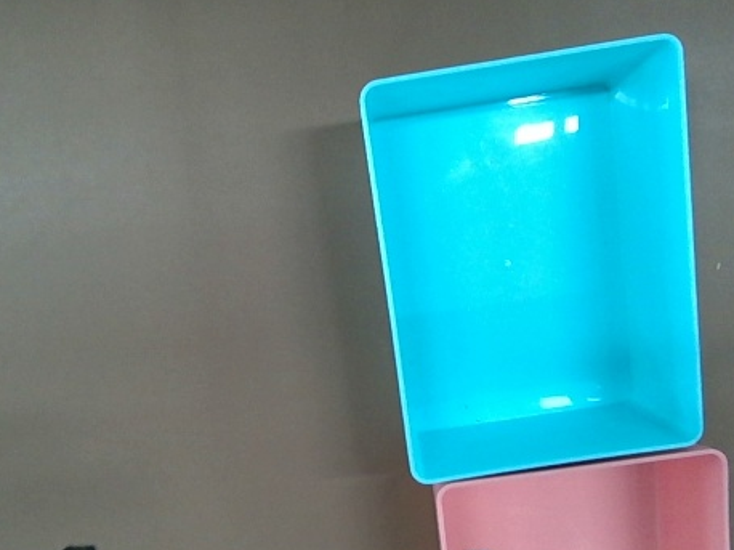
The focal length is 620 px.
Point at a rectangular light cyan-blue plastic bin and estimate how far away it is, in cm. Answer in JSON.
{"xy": [534, 207], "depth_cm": 56.8}
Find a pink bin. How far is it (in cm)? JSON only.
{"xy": [613, 549], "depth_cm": 61.1}
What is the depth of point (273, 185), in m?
0.57
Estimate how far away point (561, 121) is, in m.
0.56
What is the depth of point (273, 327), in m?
0.59
